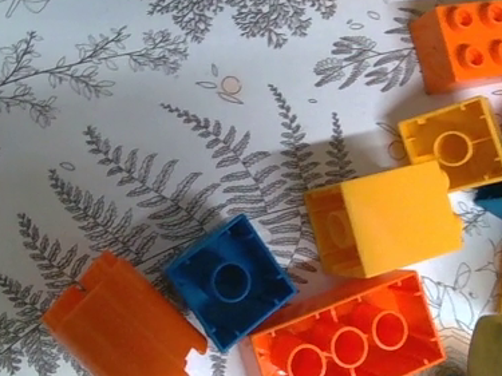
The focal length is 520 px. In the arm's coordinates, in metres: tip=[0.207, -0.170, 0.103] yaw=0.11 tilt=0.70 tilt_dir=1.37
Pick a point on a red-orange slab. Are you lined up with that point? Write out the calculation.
Red-orange slab: at (347, 345)
Where the gripper would land if lowered straight down: (160, 311)
Error right in the image ≈ 0.065 m
Error up in the image ≈ -0.014 m
Image right, in the arm's axes = (cos(yaw), sin(yaw)) = (cos(0.11), sin(0.11)) = (0.994, 0.110)
Image up, in the arm's axes = (-sin(yaw), cos(yaw)) = (-0.110, 0.994)
Move = error right × image right + error up × image up = 0.065 × (0.994, 0.110) + (-0.014) × (-0.110, 0.994) = (0.066, -0.007) m
New position = tip + move = (0.207, -0.170) + (0.066, -0.007) = (0.273, -0.177) m
Length of the move = √(0.066² + (-0.007)²) = 0.066 m
Lined up (within 0.02 m)? 0.066 ≥ 0.02, so no
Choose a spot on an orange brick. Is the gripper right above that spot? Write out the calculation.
Orange brick: at (122, 332)
Where the gripper would land if lowered straight down: (160, 311)
Error right in the image ≈ -0.011 m
Error up in the image ≈ -0.006 m
Image right, in the arm's axes = (cos(yaw), sin(yaw)) = (cos(0.11), sin(0.11)) = (0.994, 0.110)
Image up, in the arm's axes = (-sin(yaw), cos(yaw)) = (-0.110, 0.994)
Move = error right × image right + error up × image up = -0.011 × (0.994, 0.110) + (-0.006) × (-0.110, 0.994) = (-0.010, -0.007) m
New position = tip + move = (0.207, -0.170) + (-0.010, -0.007) = (0.197, -0.177) m
Length of the move = √((-0.010)² + (-0.007)²) = 0.012 m
Lined up (within 0.02 m)? 0.012 < 0.02, so yes
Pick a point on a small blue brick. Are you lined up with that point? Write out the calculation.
Small blue brick: at (230, 283)
Where the gripper would land if lowered straight down: (160, 311)
Error right in the image ≈ 0.025 m
Error up in the image ≈ 0.007 m
Image right, in the arm's axes = (cos(yaw), sin(yaw)) = (cos(0.11), sin(0.11)) = (0.994, 0.110)
Image up, in the arm's axes = (-sin(yaw), cos(yaw)) = (-0.110, 0.994)
Move = error right × image right + error up × image up = 0.025 × (0.994, 0.110) + 0.007 × (-0.110, 0.994) = (0.024, 0.010) m
New position = tip + move = (0.207, -0.170) + (0.024, 0.010) = (0.231, -0.160) m
Length of the move = √(0.024² + 0.010²) = 0.026 m
Lined up (within 0.02 m)? 0.026 ≥ 0.02, so no
